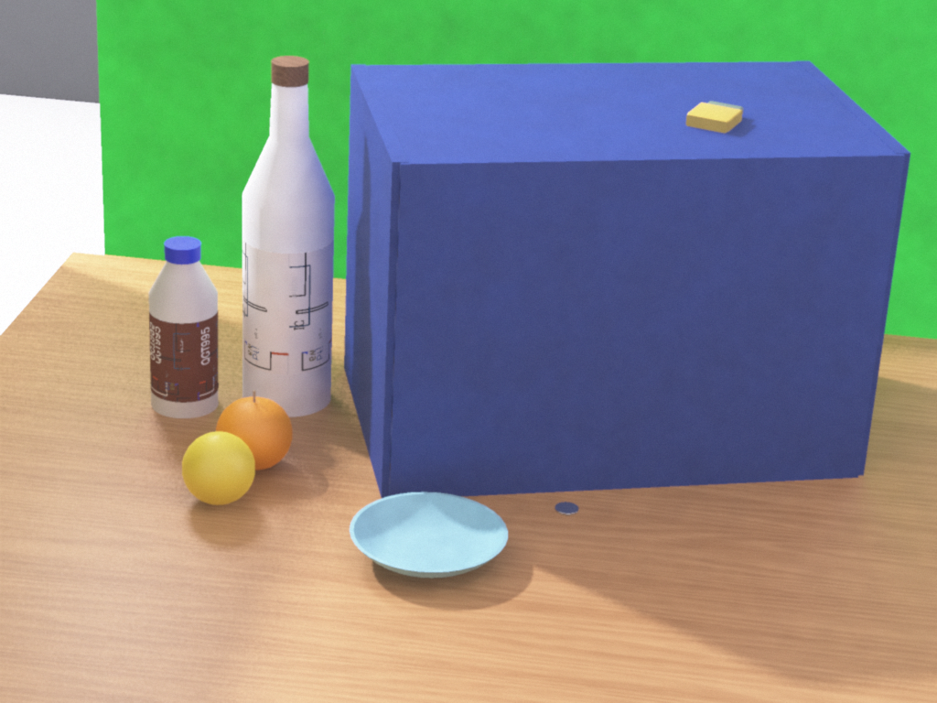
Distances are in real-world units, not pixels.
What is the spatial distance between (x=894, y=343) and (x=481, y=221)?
1.875ft

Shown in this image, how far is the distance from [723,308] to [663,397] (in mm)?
86

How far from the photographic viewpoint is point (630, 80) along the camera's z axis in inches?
66.90

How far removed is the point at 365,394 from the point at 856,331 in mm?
402

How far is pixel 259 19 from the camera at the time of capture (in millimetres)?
2045

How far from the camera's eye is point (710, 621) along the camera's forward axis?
4.810 feet

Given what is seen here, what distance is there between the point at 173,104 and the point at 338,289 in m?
0.288

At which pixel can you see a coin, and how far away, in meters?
(566, 508), 1.603 meters

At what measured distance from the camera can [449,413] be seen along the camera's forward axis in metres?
1.582

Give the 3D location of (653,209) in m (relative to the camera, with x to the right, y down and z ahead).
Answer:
(0.140, -0.108, 1.539)

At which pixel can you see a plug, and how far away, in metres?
(715, 116), 1.590 metres

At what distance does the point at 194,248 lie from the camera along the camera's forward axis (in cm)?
167.0

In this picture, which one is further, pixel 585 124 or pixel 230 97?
pixel 230 97

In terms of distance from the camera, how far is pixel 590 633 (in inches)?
56.87

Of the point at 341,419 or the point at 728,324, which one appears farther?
the point at 341,419

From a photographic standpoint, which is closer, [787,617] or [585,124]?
[787,617]

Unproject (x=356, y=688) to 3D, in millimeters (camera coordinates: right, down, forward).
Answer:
(-75, 227, 1370)

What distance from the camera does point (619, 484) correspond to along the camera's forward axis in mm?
1638

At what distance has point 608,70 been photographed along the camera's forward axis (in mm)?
1722
